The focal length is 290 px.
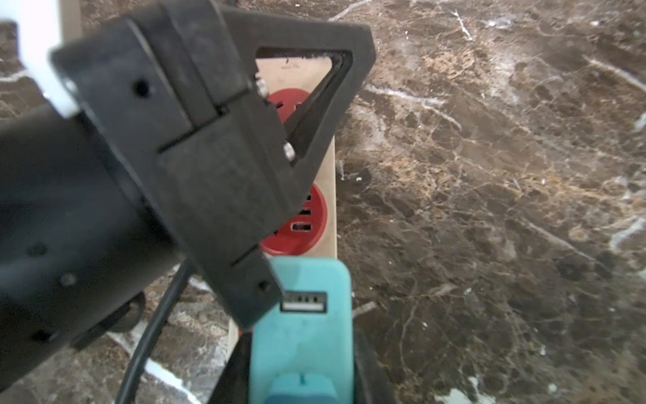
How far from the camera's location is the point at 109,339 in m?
0.149

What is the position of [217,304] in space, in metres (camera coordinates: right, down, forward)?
(-0.056, 0.049, 0.152)

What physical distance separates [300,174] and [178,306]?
0.103 meters

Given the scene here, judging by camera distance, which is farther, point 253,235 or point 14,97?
point 14,97

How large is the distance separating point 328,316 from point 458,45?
0.187 metres

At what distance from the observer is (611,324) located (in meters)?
0.147

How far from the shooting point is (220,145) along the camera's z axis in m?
0.054

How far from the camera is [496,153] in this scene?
17.0 cm

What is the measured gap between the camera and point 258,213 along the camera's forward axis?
0.062m

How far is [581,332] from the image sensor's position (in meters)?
0.147

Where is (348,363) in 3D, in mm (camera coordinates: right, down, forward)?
(6, 37, 76)

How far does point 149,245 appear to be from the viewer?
7.1 centimetres

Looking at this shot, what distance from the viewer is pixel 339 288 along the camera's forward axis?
7.9 cm

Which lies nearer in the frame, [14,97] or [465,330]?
[465,330]

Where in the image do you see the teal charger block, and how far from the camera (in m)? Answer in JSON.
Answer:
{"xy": [300, 328], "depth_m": 0.076}

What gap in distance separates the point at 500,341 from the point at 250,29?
0.528 ft

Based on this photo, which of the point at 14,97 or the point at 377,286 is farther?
the point at 14,97
